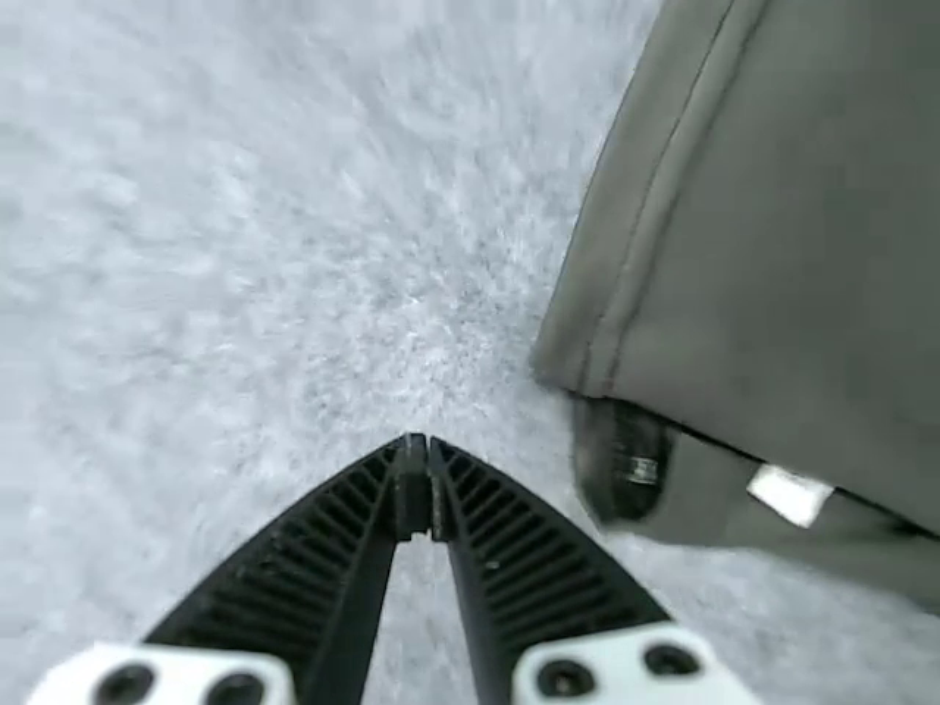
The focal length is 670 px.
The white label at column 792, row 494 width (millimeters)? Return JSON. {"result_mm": 11}
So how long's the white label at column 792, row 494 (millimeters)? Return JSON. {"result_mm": 20}
